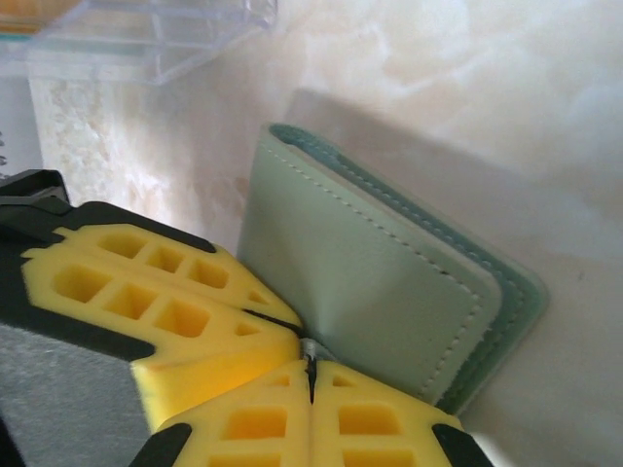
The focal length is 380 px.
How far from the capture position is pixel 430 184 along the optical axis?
84 mm

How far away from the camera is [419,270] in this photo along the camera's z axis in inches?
2.83

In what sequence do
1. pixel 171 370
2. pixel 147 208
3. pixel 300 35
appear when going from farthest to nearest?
pixel 147 208
pixel 300 35
pixel 171 370

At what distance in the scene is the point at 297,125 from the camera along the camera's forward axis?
0.373ft

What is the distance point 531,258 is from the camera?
71 mm

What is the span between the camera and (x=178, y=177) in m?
0.184

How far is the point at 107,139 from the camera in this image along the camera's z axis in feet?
0.871

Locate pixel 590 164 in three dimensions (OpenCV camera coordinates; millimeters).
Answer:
(45, -12, 62)

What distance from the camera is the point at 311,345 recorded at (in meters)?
0.094

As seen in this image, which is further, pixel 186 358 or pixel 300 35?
pixel 300 35

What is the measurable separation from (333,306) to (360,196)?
0.027 meters

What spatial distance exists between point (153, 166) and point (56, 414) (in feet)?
0.509

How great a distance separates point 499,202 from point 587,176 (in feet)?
0.049

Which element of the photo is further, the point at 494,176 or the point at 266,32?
the point at 266,32

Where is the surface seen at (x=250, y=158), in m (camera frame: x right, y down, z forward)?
(-0.022, -0.028, 0.135)

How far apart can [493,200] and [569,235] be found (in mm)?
15

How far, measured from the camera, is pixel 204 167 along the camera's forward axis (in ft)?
0.533

